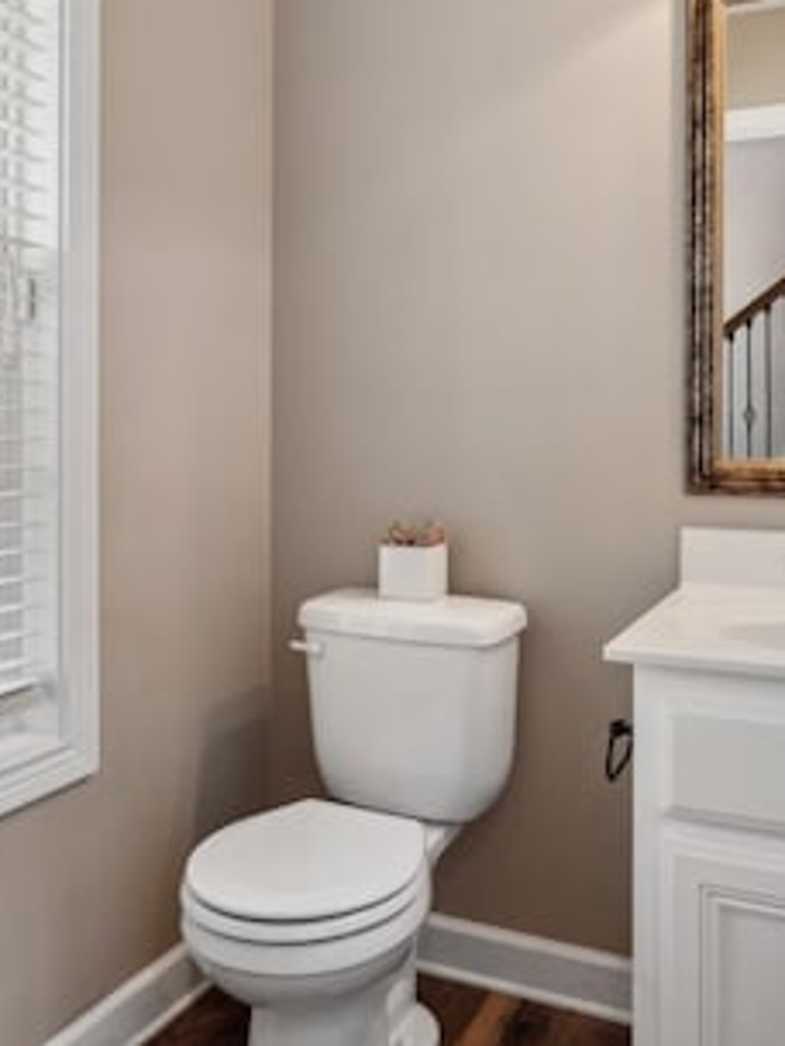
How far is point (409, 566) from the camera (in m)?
2.074
